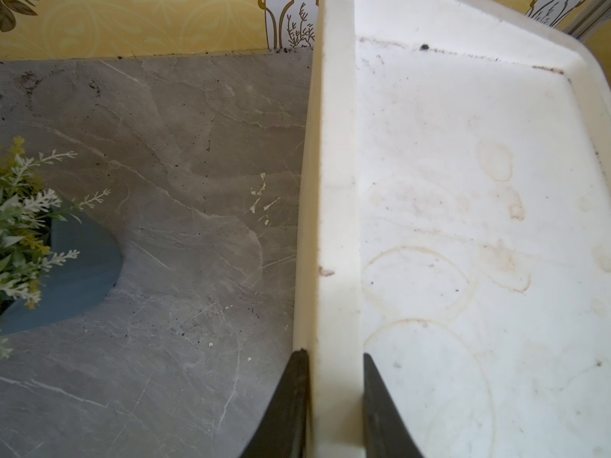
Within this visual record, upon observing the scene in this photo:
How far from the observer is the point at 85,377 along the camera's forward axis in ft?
1.010

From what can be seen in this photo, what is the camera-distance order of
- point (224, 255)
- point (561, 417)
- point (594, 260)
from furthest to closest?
point (224, 255) > point (594, 260) > point (561, 417)

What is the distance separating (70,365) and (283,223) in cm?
27.8

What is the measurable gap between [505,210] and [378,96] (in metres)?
0.090

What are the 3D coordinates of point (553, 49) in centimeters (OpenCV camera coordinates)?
(16.0, -10.9, 14.9)

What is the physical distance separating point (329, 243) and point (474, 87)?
145 mm

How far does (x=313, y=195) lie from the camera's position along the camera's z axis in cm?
9.2

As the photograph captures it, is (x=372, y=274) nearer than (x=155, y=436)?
Yes

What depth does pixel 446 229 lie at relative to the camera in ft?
0.400

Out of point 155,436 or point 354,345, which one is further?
point 155,436

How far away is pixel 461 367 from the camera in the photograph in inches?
4.19

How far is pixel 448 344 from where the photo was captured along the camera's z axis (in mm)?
109

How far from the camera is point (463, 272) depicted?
0.117 metres

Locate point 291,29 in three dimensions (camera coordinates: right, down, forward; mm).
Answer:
(-23, -323, 438)

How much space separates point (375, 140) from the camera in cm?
13.1

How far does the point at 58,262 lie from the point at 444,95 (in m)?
0.294

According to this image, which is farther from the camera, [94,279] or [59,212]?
[94,279]

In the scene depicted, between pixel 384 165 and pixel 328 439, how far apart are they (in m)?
0.107

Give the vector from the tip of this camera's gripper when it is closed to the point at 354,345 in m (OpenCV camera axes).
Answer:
(0.006, -0.016, -0.020)

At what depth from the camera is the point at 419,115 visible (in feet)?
0.453

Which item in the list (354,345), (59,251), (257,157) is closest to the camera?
(354,345)

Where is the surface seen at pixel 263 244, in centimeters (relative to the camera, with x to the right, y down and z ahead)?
(-5.6, 2.0, 35.9)

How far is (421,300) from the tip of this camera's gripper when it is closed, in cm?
5.0

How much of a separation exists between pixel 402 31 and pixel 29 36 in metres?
0.515

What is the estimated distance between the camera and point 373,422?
0.214ft

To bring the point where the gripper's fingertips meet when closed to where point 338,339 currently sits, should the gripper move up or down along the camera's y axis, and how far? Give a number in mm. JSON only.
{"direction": "up", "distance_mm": 18}

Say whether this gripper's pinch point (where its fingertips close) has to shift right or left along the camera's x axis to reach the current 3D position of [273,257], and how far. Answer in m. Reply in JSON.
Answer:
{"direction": "left", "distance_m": 0.050}
